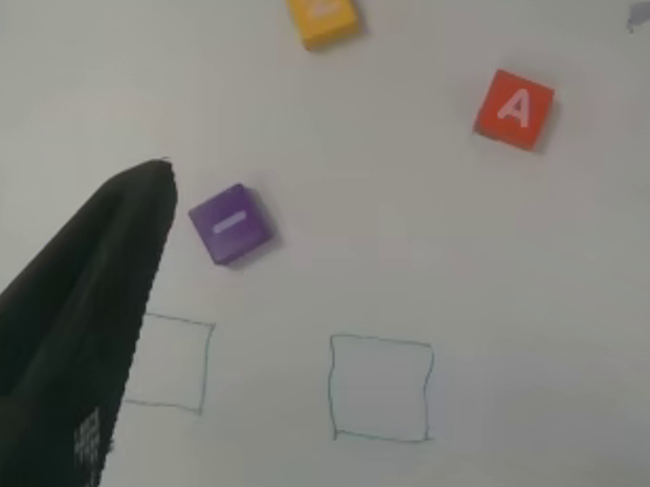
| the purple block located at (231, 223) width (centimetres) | 3.1 |
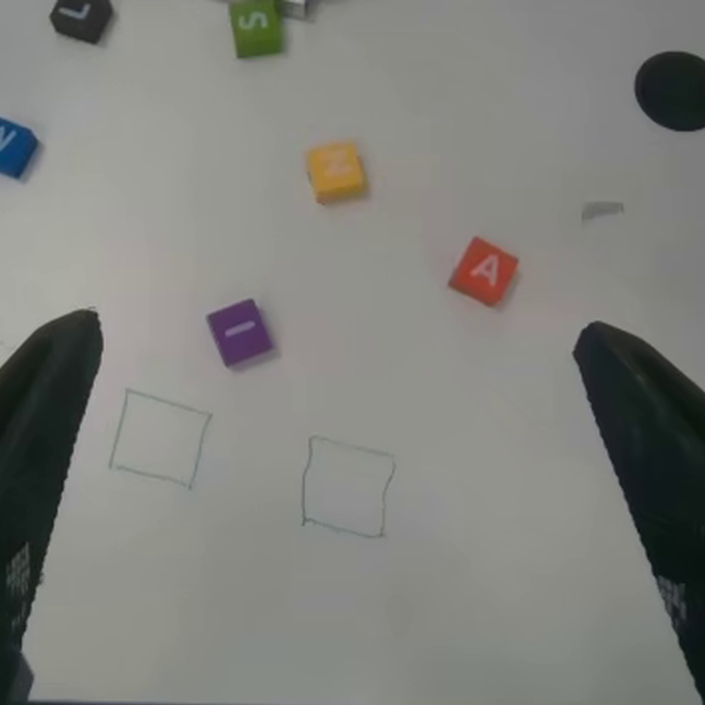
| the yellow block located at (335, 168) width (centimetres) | 3.3 |
